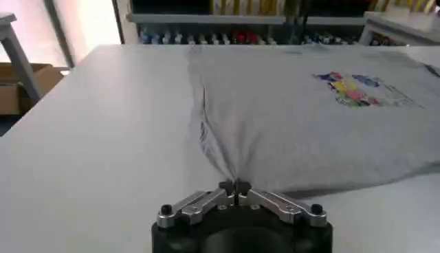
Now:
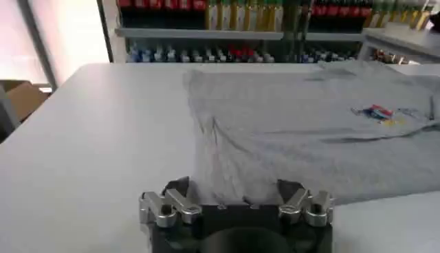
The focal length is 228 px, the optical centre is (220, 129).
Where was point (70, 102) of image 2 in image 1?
[87, 72]
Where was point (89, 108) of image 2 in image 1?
[101, 77]
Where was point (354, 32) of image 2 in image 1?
[356, 16]
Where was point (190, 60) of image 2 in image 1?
[196, 43]
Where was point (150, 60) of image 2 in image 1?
[159, 43]
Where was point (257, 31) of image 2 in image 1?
[260, 16]
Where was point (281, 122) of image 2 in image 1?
[249, 88]
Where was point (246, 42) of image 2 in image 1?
[250, 27]
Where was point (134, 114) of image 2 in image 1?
[135, 81]
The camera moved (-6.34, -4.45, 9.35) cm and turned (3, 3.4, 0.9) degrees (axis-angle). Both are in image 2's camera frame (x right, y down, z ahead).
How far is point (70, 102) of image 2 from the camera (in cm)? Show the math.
Same point in image 1: (87, 72)
Lens distortion: small
Corrected for the turn = (87, 72) rotated by (-3, -3.4, -0.9) degrees = (69, 85)
Shift in y = 85 − 102 = -17 px
Pixels from centre = 85 − 129 = -44 px
Depth = (focal length × move down − pixels from centre × move ahead) ÷ shift = (228 × (-4.45) − (-44) × 9.35) ÷ (-17) = (-1014.6 − (-411.4)) ÷ (-17) = -603.2 ÷ (-17) = 35.5 cm
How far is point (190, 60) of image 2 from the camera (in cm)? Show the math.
Same point in image 1: (196, 43)
Lens distortion: small
Corrected for the turn = (196, 43) rotated by (-3, -3.4, -0.9) degrees = (182, 56)
Shift in x = 182 − 190 = -8 px, too small to triangulate
Depth by eye ≈ 128.9 cm
